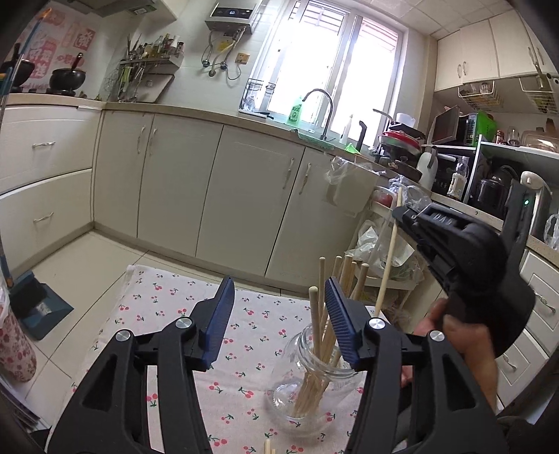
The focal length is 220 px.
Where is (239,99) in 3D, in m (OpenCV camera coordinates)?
(-0.263, -0.883, 1.282)

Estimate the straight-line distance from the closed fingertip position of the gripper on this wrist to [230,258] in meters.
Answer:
0.977

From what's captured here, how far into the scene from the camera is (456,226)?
0.112 metres

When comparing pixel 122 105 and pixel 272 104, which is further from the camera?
pixel 272 104

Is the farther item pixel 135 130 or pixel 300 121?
pixel 300 121

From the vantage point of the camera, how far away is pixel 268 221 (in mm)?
1000

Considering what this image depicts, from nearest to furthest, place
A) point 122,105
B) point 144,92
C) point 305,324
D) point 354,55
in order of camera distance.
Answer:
1. point 305,324
2. point 122,105
3. point 144,92
4. point 354,55

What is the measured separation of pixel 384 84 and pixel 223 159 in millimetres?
1485

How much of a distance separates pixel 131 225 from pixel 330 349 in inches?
47.49

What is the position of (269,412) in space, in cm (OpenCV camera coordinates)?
(-0.9, 21.1, 17.8)

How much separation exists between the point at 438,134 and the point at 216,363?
70.40 inches

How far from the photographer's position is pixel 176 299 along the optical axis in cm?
30.3

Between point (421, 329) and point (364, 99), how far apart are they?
69.69 inches

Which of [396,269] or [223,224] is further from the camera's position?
[223,224]

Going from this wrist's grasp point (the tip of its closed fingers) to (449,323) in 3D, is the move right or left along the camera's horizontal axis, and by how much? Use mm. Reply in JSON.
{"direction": "right", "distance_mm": 116}

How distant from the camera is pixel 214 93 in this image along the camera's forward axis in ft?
4.095

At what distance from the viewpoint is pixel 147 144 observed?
33.57 inches

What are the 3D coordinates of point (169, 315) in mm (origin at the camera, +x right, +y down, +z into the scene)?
(-159, 129, 268)

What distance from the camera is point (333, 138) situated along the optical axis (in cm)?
142.6

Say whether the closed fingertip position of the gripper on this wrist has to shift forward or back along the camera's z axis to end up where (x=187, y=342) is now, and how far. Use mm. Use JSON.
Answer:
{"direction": "back", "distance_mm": 63}

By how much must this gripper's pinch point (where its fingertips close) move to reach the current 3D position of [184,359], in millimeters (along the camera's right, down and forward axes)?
(-31, 10, -73)

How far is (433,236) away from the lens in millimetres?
143

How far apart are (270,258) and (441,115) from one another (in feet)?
5.274

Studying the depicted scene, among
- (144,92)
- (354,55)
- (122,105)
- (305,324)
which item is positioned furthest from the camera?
(354,55)

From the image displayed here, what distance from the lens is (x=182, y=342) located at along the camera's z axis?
0.214 ft

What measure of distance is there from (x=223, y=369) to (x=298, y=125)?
148.3cm

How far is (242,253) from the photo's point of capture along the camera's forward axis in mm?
1059
